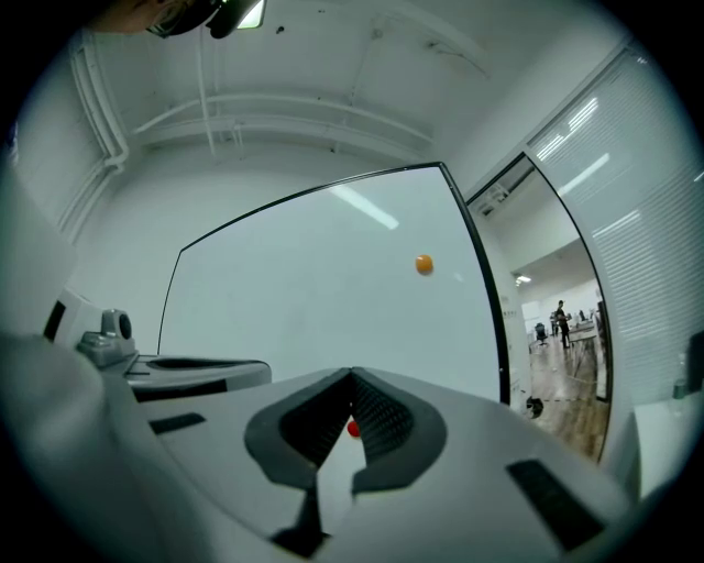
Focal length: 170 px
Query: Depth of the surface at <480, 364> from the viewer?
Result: 210mm.
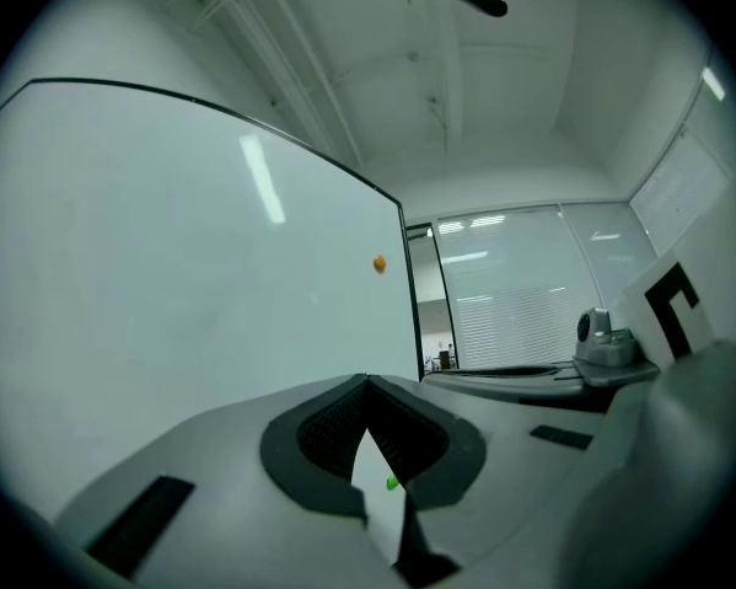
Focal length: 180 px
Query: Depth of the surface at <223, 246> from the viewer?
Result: 184mm.
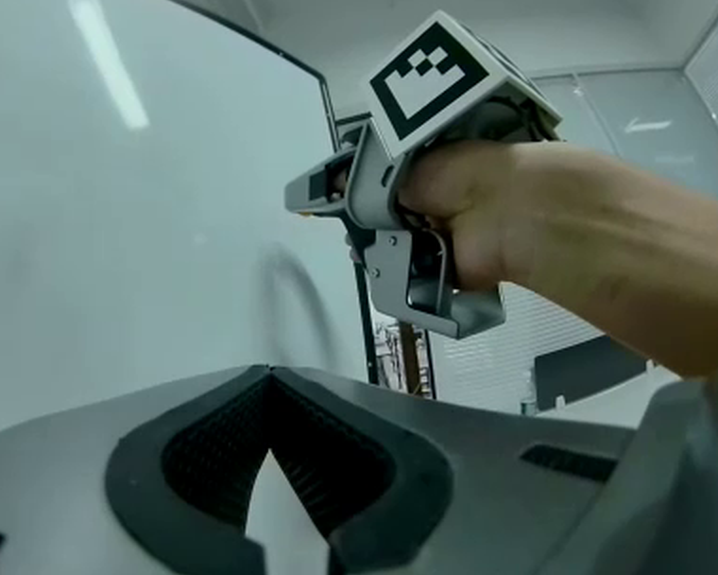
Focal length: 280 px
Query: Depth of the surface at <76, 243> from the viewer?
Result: 130mm.
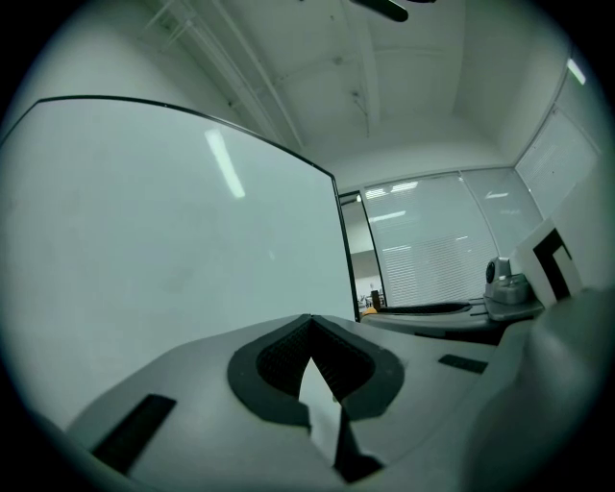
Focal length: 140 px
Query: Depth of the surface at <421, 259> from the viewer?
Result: 1155mm.
